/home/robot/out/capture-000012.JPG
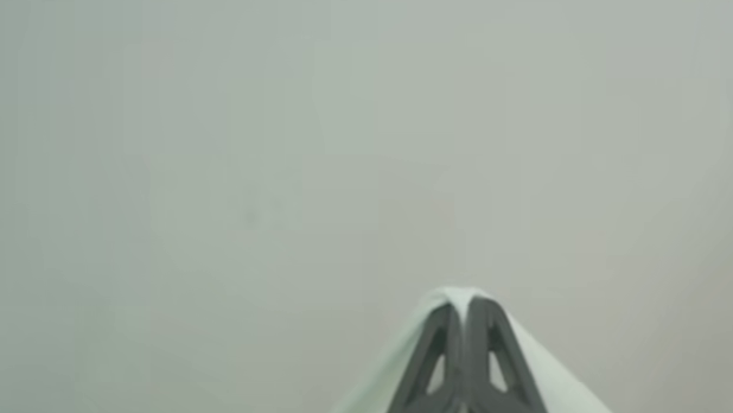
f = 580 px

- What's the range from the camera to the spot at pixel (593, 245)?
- 56.6 cm
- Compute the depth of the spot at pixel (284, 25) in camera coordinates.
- 46.6 cm
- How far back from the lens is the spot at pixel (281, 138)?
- 48.3 cm
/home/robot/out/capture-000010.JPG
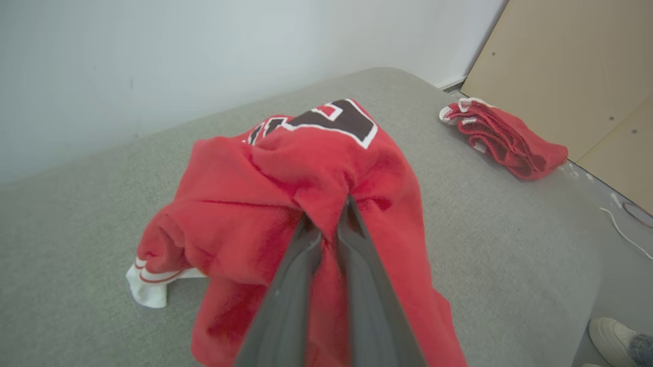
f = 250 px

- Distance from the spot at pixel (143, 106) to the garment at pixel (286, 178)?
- 45.8 cm
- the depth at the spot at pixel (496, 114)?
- 34.4 cm
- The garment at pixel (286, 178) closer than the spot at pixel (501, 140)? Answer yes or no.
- yes
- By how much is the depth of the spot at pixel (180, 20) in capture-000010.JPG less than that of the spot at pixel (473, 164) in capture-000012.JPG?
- 15.4 cm
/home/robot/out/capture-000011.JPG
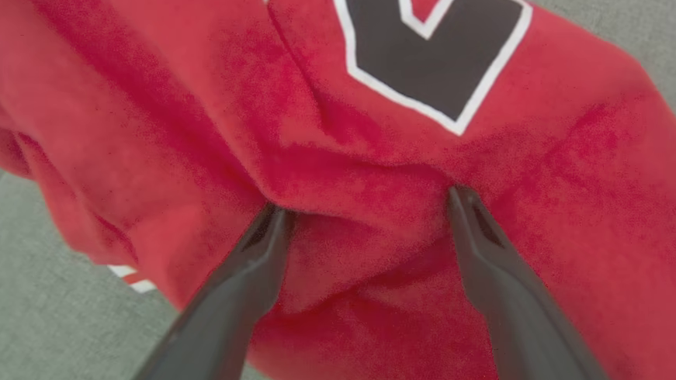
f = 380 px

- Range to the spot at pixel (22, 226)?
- 15.3 cm
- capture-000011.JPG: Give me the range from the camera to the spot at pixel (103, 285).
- 14.1 cm
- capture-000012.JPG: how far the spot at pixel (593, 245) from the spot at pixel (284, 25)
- 35.0 cm
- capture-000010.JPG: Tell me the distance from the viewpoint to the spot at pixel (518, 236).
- 28.5 cm
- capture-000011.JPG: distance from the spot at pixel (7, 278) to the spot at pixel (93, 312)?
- 4.1 cm
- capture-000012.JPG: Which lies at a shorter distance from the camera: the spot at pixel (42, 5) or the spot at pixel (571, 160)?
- the spot at pixel (42, 5)
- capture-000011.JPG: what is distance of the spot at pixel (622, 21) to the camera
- 16.1 cm
